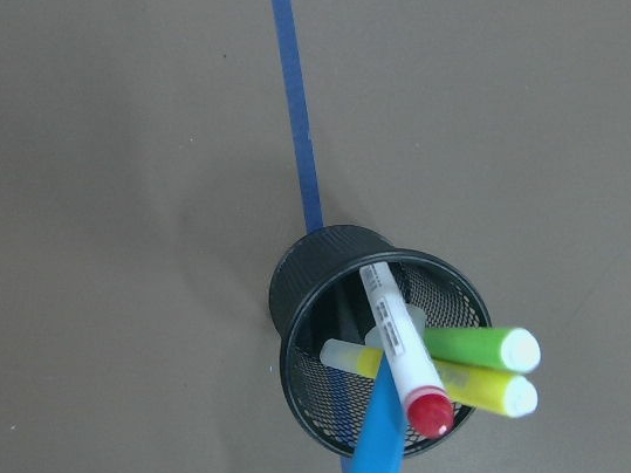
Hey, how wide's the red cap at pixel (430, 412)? approx. 0.013m
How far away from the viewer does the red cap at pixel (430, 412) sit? approx. 0.163m
